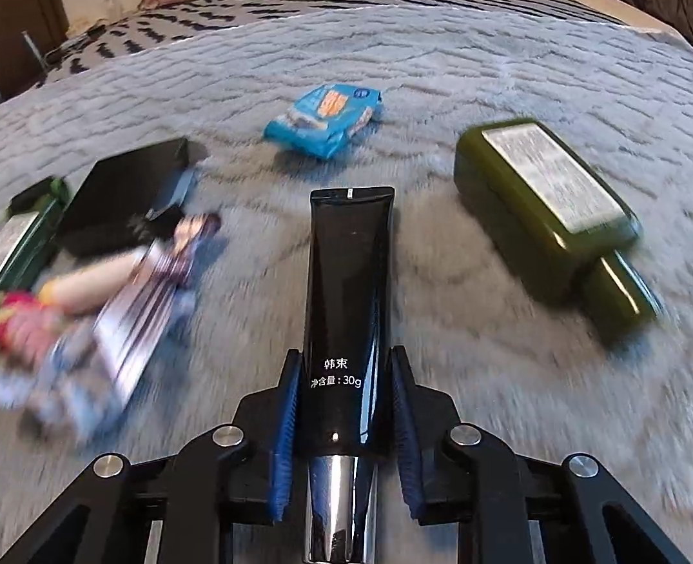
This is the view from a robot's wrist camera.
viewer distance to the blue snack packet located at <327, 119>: 21 centimetres
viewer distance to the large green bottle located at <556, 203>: 12 centimetres
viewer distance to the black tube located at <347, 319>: 12 centimetres
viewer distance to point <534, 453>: 10 centimetres
